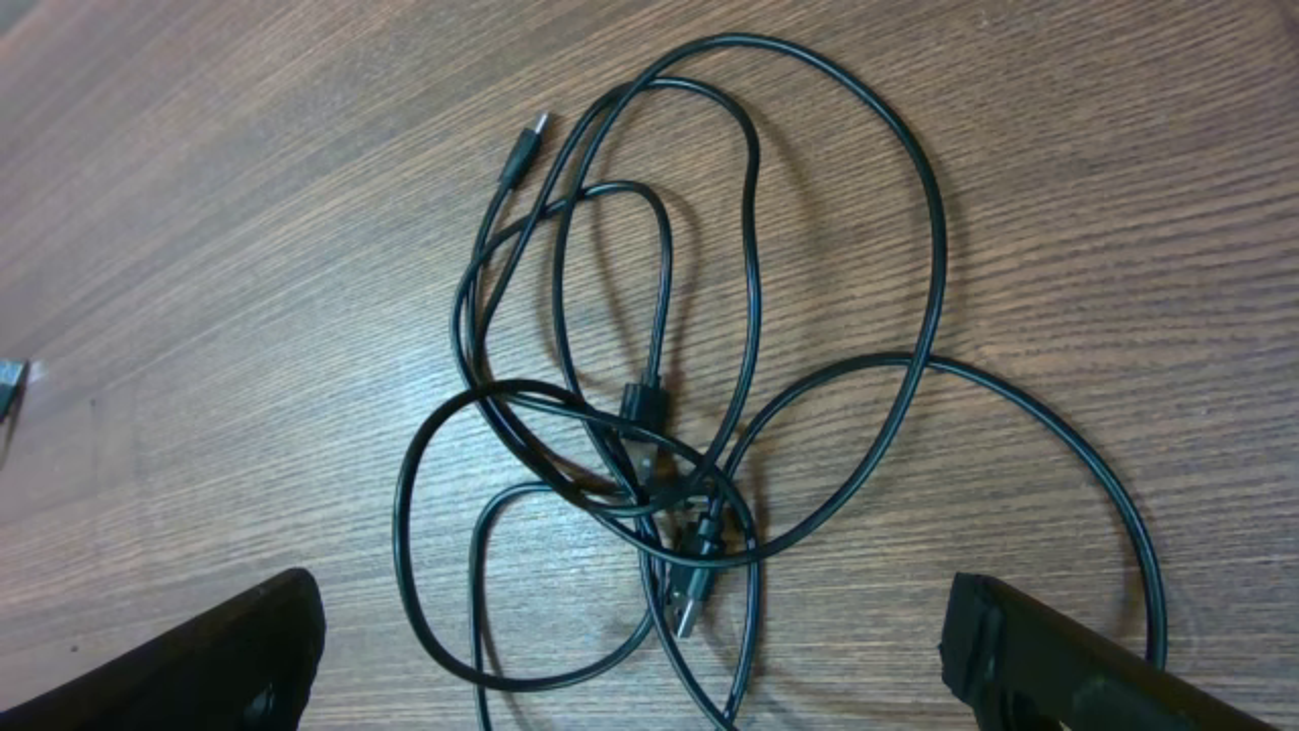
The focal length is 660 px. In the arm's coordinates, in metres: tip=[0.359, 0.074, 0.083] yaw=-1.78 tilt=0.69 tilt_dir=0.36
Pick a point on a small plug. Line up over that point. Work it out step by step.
Small plug: pixel (693, 581)
Spot straight below the gripper: (779, 539)
Gap right in the picture ~ -0.025 m
Gap up in the picture ~ -0.012 m
Picture right, in the arm's axes = (cos(yaw), sin(yaw)) = (cos(-1.78), sin(-1.78)) = (-0.208, -0.978)
Picture up, in the arm's axes = (-sin(yaw), cos(yaw)) = (0.978, -0.208)
Move = gap right * picture right + gap up * picture up = -0.025 * (-0.208, -0.978) + (-0.012) * (0.978, -0.208) = (-0.007, 0.027) m
New position = tip + move = (0.359, 0.074) + (-0.007, 0.027) = (0.352, 0.101) m
Distance to move = sqrt((-0.007)**2 + 0.027**2) = 0.028 m
Lined up before the move (within 0.02 m)? 0.028 >= 0.02, so no
